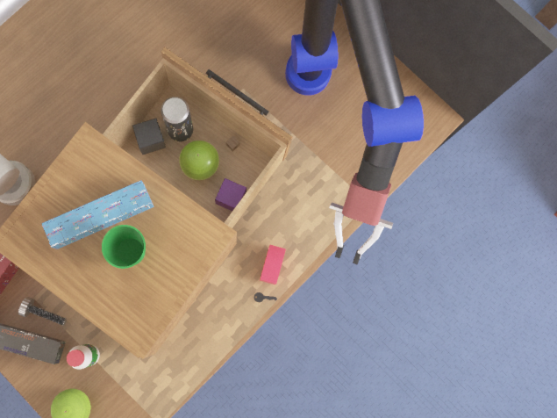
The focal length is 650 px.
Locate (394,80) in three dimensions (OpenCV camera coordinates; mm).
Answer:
(178, -198, 1008)

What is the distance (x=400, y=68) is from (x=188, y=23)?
46.8cm

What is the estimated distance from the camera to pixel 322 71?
135.9 centimetres

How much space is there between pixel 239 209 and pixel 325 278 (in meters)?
0.898

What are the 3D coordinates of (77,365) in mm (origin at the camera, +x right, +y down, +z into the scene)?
(-363, 283, 1150)

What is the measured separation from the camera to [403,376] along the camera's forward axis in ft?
6.573

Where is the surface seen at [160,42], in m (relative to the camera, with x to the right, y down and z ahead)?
(-0.253, -0.359, 1.384)

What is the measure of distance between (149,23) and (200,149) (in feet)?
1.117

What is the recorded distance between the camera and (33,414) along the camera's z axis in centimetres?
190.8

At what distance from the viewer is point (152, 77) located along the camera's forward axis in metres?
1.227

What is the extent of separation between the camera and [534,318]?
6.763 feet

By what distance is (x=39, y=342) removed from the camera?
122.5cm

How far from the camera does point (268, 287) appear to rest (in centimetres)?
130.9

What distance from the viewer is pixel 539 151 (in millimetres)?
2156

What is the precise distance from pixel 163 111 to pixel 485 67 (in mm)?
594

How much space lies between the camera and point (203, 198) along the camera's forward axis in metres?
1.313
